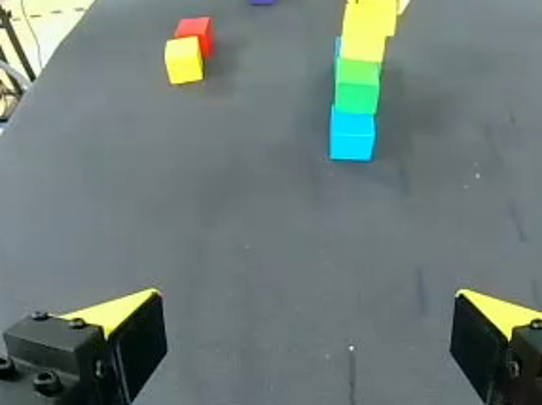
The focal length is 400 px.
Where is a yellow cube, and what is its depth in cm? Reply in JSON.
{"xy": [182, 52], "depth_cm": 33.6}
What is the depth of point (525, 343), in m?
0.064
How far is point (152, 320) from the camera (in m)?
0.091
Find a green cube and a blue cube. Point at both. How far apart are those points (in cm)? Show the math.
Green cube: pixel (359, 86), depth ~ 27.0 cm
Blue cube: pixel (351, 142), depth ~ 29.0 cm
Offset across the image ~ 3.8 cm
Depth offset = 29.0 - 27.0 = 2.0 cm
Total distance = sqrt(offset across the image**2 + depth offset**2) = sqrt(3.8**2 + 2.0**2) = 4.3 cm
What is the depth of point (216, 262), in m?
0.245
